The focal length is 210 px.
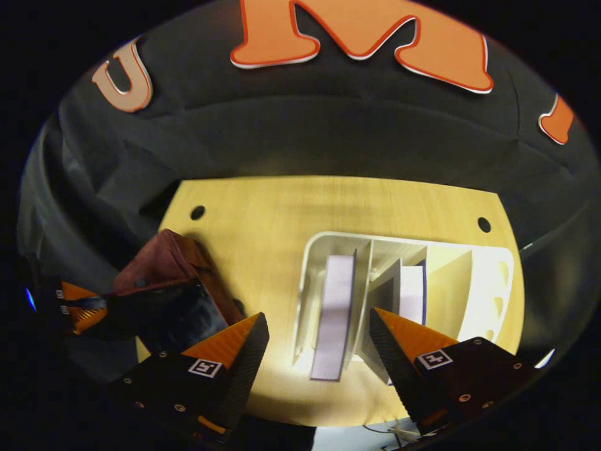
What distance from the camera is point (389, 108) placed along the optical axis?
0.243m

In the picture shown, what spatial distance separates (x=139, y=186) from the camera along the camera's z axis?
1.626 feet

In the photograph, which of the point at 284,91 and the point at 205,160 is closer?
the point at 284,91

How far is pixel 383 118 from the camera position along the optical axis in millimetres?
269

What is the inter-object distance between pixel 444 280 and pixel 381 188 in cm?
31.8

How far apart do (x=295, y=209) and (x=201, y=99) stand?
0.365m

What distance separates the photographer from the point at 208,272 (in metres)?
0.406

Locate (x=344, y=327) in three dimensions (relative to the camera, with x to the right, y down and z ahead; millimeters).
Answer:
(41, 111, 168)

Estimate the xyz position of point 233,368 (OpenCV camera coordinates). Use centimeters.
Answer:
(-3.4, 7.7, 6.9)

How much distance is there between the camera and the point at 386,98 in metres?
0.222

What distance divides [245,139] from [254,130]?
0.135ft

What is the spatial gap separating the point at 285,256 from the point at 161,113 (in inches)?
18.31

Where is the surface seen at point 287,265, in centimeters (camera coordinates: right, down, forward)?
(-3.0, 10.1, 43.9)

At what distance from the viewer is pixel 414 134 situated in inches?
11.34

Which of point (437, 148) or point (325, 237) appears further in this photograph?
point (437, 148)

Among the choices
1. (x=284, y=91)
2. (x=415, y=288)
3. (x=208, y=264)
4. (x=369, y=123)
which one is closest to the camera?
(x=415, y=288)

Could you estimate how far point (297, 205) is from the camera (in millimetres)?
516

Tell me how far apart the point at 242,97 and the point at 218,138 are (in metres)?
0.146

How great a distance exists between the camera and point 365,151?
0.381 m

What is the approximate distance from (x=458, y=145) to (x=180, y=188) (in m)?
0.825

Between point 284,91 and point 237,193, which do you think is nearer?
point 284,91

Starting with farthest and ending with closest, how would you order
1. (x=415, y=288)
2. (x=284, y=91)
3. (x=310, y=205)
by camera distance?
(x=310, y=205) → (x=284, y=91) → (x=415, y=288)

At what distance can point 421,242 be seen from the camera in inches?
9.28
